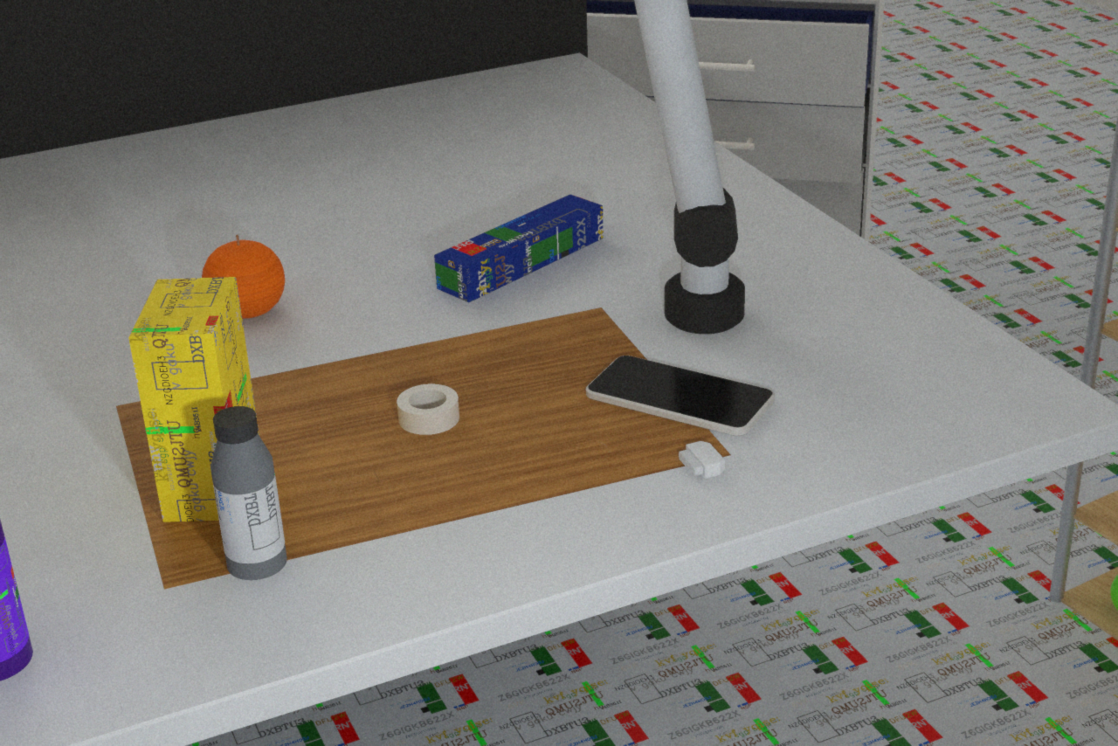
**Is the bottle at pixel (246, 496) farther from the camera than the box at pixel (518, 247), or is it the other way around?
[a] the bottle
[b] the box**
[b] the box

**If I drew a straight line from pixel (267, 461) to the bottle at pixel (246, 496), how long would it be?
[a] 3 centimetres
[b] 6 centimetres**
[a] 3 centimetres

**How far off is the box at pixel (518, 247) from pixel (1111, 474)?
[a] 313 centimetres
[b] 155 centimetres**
[b] 155 centimetres

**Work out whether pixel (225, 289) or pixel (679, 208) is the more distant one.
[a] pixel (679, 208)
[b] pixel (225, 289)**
[a] pixel (679, 208)

